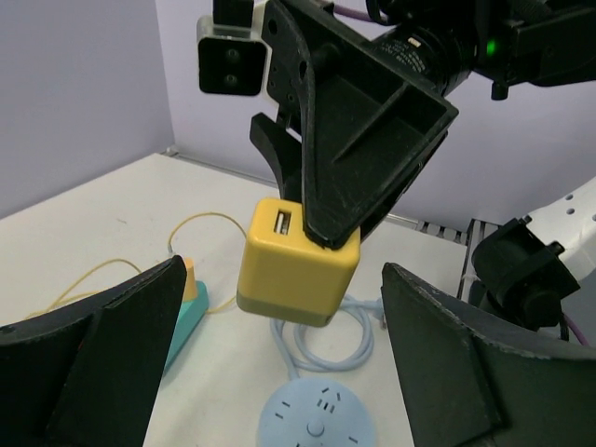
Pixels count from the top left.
<question>How far from the camera would you say point (121, 150) is in mm? A rough figure will do. Leave out the unit.</question>
<answer>780</answer>
<question>How far from the camera would you say point (369, 174) is in mm? A rough figure will do. Leave out the unit.</question>
<answer>138</answer>
<question>How far from the camera would you say point (39, 313) is in mm? A rough figure will do. Leave out the unit.</question>
<answer>441</answer>
